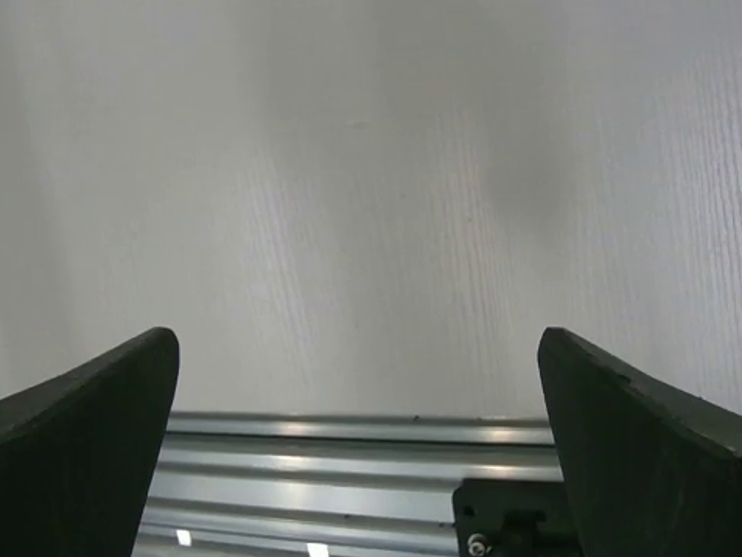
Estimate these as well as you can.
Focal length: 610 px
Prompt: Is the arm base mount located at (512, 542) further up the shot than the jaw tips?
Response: No.

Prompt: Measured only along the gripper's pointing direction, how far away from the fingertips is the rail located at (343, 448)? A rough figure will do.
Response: 0.07 metres.

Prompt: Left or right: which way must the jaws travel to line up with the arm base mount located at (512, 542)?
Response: Right.

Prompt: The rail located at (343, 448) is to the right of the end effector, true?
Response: No.

